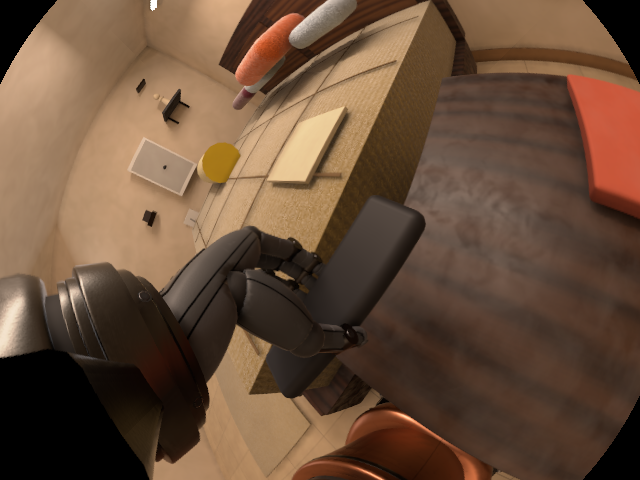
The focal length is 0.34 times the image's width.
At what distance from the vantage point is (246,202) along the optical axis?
87.2cm

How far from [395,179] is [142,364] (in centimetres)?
59.3

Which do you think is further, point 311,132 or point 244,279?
point 311,132

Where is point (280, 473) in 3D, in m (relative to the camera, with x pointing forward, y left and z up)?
(0.778, 0.258, -1.523)

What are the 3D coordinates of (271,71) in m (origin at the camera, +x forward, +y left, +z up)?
(1.117, 0.330, 1.145)

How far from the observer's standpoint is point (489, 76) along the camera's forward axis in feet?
0.671

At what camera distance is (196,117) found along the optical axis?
236.5cm

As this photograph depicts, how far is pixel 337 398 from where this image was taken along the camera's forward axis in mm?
566

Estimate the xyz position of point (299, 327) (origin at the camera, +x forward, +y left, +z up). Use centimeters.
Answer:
(8.2, 0.8, -3.5)

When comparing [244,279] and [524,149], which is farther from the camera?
[524,149]

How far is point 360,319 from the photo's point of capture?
12.5 centimetres

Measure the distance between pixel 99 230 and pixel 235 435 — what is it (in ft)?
10.064

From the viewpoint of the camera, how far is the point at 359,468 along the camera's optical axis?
0.231m

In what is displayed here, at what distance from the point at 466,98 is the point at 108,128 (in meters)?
3.645

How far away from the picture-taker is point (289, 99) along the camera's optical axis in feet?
3.667

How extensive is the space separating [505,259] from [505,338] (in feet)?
0.254

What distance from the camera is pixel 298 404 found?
95.4 centimetres

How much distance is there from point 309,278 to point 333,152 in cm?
43.8

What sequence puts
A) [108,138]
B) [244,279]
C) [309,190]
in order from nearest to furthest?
[244,279]
[309,190]
[108,138]

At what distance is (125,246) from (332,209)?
3307 millimetres

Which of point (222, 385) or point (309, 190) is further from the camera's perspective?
point (222, 385)

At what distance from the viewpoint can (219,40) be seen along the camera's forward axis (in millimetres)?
1445

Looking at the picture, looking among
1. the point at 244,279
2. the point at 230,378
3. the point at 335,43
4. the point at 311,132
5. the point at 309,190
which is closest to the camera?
the point at 244,279
